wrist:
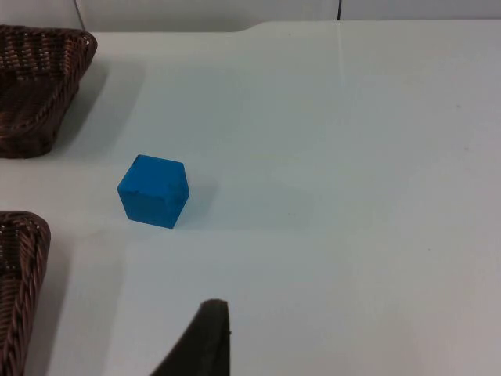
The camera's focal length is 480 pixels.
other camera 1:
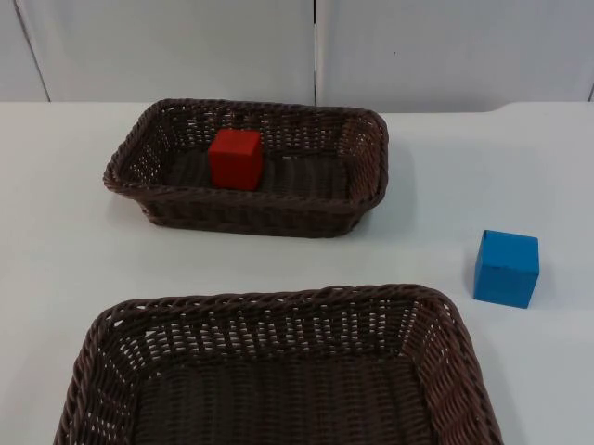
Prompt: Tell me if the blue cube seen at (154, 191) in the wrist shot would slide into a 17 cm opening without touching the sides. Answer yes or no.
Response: Yes.

